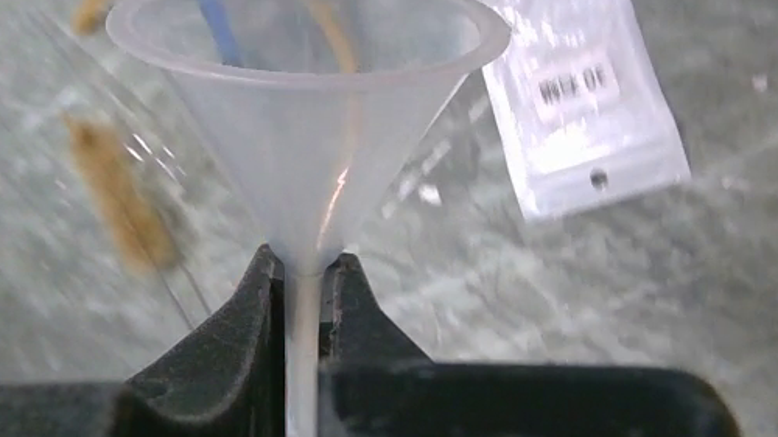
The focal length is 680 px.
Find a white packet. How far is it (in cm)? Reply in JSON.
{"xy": [585, 122], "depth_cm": 24.7}
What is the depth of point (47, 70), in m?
0.382
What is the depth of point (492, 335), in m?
0.254
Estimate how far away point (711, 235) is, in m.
0.227
